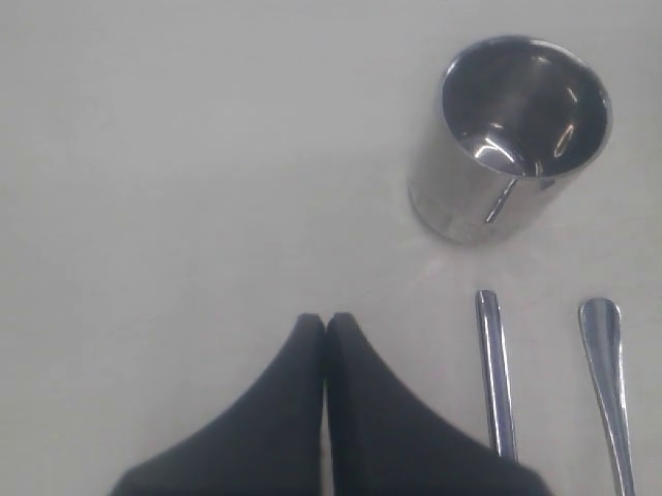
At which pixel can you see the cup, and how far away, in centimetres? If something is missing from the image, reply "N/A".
(512, 133), 27 centimetres
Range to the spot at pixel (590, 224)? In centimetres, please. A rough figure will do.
28 centimetres
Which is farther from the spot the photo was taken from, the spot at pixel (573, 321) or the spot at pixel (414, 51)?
the spot at pixel (414, 51)
